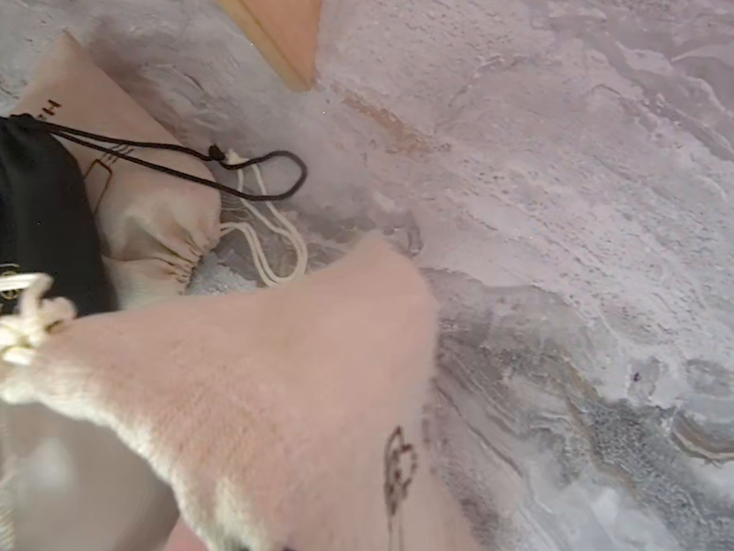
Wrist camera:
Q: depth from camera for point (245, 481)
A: Approx. 9.0 centimeters.
